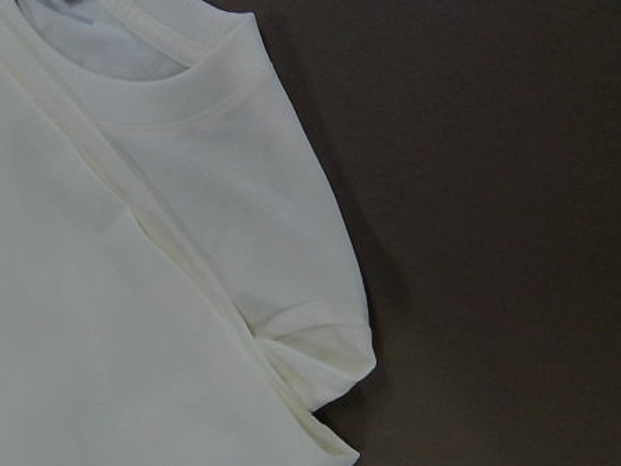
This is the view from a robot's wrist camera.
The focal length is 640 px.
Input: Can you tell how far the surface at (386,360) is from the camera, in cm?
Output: 26.4 cm.
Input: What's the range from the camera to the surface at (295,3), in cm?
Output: 26.8 cm.
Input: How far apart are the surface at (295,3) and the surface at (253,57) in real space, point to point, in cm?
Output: 2.8 cm.
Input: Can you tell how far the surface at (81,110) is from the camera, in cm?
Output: 30.2 cm.
